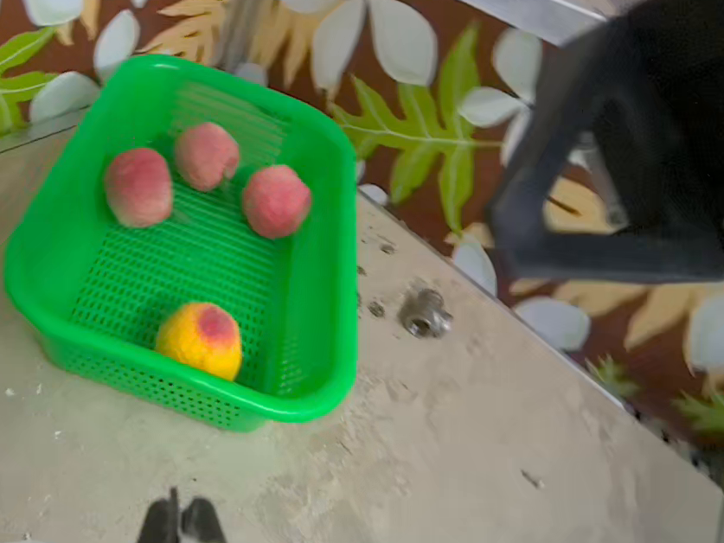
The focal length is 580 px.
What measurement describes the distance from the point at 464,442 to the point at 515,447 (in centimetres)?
5.2

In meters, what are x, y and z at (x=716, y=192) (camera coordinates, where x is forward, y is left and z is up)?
(0.179, -0.084, 0.020)

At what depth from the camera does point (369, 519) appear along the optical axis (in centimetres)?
49.4

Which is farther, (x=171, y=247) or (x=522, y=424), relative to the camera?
(x=522, y=424)

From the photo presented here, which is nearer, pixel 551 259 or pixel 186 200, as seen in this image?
pixel 551 259

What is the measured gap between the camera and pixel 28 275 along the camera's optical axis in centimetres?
38.7

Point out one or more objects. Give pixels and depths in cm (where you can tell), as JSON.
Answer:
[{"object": "yellow-red peach", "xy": [199, 339], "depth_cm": 43.3}, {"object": "green basket", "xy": [42, 271]}]

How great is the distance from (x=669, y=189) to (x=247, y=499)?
0.368m

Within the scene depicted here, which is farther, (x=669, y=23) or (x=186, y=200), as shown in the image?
(x=186, y=200)

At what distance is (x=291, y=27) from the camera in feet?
2.635

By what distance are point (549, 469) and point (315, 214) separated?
0.297 metres

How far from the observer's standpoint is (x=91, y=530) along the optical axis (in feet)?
1.234

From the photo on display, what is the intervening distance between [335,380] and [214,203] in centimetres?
27.5

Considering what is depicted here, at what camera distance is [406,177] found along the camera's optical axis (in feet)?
2.678

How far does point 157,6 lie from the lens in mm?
664

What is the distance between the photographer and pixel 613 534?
0.606 meters

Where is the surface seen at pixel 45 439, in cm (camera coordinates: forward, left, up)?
(39.3, 22.9, -11.8)

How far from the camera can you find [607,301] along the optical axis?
76.1 centimetres
